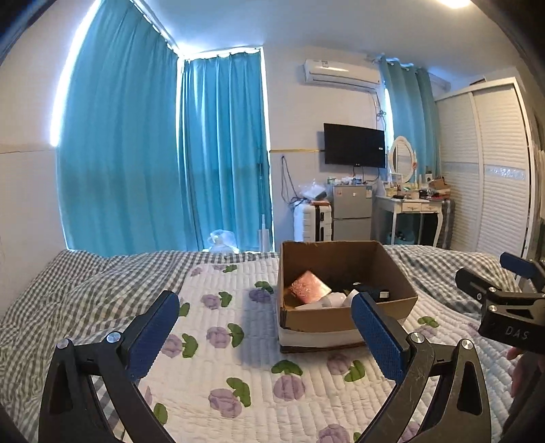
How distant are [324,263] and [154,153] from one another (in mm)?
1610

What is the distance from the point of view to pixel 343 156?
193.6 centimetres

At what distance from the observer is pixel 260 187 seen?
2186 mm

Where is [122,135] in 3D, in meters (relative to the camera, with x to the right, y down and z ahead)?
(-0.895, -0.615, 0.994)

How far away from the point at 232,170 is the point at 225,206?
390 millimetres

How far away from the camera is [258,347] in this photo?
0.306 meters

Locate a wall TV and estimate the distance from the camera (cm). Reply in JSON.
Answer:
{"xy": [354, 145], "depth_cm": 189.5}

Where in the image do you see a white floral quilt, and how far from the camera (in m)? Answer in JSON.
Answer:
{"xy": [238, 368], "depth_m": 0.259}

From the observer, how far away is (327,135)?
1880mm

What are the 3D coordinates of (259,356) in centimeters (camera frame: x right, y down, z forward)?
(-0.8, 19.4, 28.7)

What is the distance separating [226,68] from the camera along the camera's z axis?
5.901 ft

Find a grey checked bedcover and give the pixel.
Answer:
(68, 283)

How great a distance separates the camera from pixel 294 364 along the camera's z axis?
276 mm

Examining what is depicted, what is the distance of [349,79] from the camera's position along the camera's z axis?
65.00 inches

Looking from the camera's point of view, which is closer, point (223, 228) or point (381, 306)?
point (381, 306)

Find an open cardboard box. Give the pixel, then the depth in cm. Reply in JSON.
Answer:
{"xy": [399, 273], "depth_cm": 30.9}

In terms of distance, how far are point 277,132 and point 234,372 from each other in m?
2.119

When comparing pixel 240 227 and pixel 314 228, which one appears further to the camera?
pixel 240 227

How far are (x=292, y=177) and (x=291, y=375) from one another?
78.09 inches

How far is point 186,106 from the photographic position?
1.865m

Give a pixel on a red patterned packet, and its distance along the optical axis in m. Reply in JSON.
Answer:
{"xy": [308, 286], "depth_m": 0.404}

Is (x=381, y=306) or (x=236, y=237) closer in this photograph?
(x=381, y=306)
